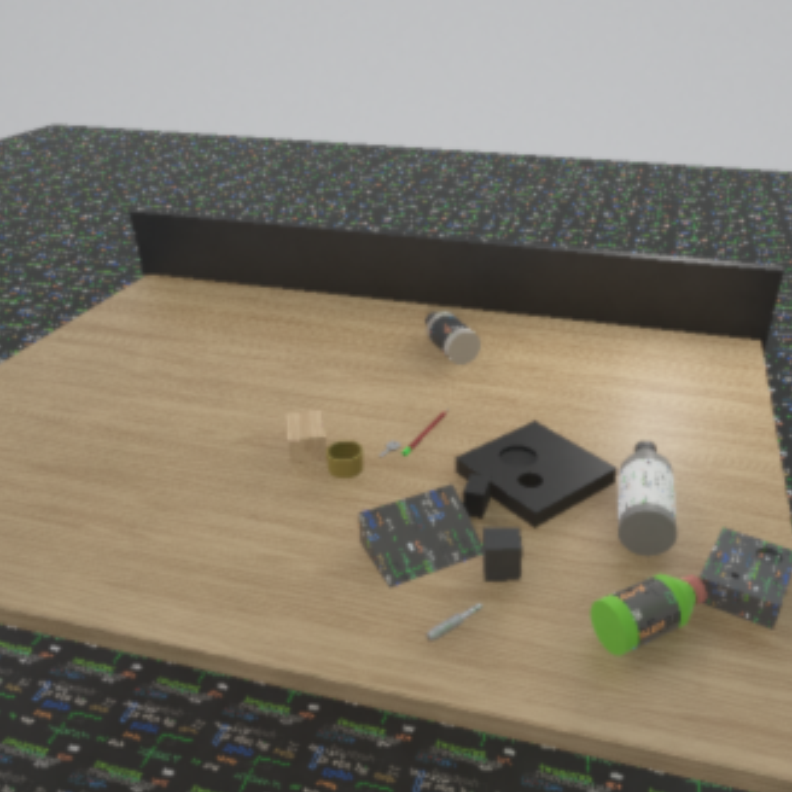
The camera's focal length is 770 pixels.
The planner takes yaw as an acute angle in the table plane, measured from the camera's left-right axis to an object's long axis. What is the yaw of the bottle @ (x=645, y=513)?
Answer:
75 degrees
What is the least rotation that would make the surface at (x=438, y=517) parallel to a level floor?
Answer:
28 degrees
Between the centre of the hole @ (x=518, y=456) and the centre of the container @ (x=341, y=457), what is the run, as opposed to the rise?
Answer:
9 in
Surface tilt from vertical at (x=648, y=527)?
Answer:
0 degrees
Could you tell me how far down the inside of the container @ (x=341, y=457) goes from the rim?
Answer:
1 in
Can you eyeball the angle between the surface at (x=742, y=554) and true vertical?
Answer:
89 degrees
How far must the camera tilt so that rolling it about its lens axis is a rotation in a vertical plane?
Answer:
30 degrees
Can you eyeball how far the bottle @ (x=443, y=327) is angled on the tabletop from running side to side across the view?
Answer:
68 degrees
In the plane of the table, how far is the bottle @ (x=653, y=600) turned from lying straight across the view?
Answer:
24 degrees
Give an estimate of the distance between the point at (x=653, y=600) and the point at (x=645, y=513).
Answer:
5 in
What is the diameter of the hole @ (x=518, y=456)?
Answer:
2 in
